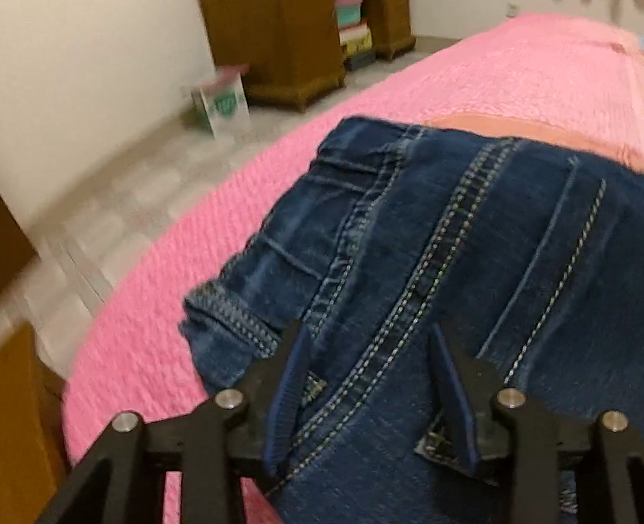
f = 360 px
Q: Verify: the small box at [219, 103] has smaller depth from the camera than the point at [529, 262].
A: No
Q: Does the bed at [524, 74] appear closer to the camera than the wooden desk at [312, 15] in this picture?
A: Yes
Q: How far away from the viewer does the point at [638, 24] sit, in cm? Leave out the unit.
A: 100.5
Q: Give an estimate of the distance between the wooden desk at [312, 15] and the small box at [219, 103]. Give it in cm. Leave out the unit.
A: 56.7
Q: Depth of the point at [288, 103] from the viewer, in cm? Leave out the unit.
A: 153.3
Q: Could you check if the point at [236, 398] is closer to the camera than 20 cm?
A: Yes
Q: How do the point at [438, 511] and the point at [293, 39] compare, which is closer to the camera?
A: point at [438, 511]
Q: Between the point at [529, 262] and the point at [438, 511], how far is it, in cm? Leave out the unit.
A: 9.4
